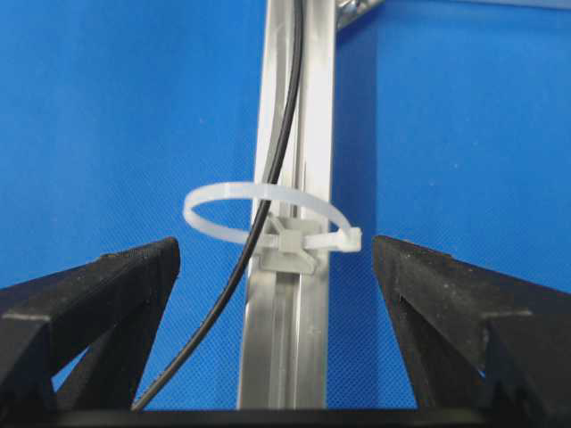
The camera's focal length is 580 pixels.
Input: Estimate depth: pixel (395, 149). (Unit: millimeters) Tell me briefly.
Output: The depth is 255 mm.
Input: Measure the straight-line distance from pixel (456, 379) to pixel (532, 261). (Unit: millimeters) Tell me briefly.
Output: I get 140 mm.
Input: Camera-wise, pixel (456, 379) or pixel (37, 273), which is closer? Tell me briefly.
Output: Closer: pixel (456, 379)
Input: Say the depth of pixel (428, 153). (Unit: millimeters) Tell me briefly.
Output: Estimated at 255 mm.
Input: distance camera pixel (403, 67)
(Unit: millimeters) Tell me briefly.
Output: Its depth is about 270 mm.
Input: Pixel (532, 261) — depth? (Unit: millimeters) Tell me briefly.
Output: Pixel (532, 261) sits about 239 mm away.
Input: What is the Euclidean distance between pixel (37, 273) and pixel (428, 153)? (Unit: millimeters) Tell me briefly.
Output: Roughly 171 mm.
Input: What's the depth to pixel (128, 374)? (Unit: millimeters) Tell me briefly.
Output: Depth: 126 mm.
